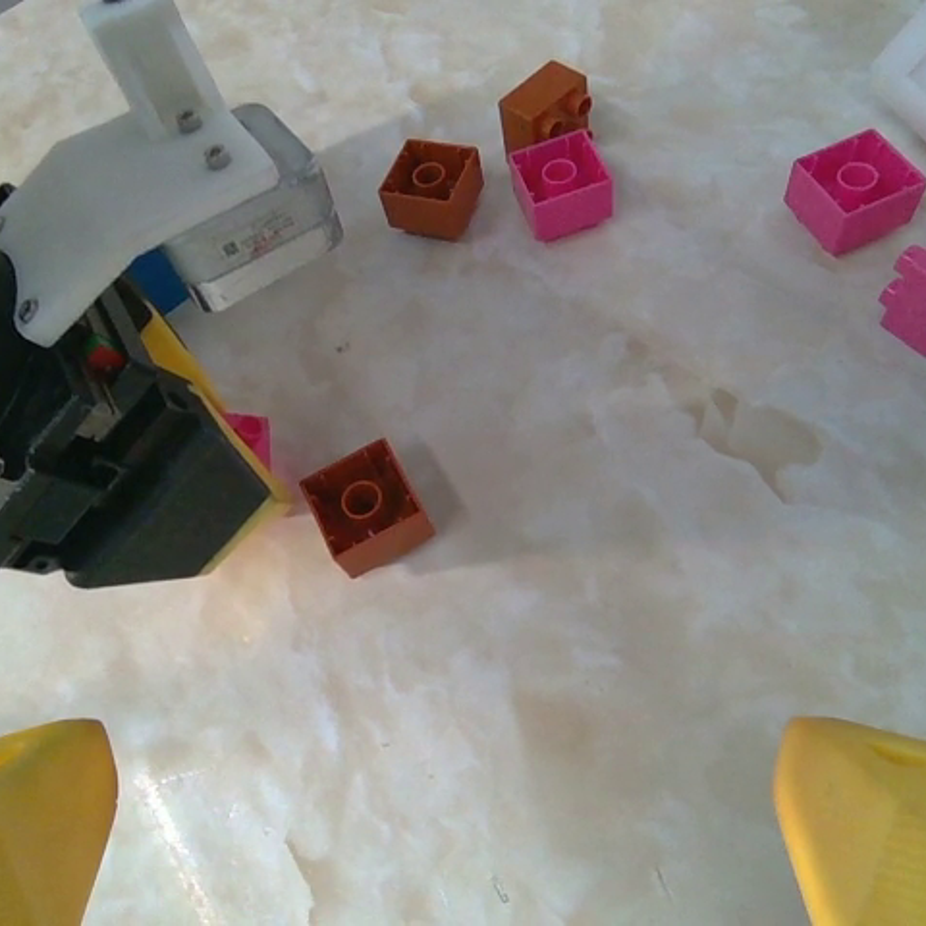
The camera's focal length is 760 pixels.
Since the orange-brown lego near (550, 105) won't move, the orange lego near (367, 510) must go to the right in the image to meet it.
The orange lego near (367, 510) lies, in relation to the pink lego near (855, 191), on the left side of it in the image.
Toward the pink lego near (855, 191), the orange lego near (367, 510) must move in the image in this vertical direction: up.
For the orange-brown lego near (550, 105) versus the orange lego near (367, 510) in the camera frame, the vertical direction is up.
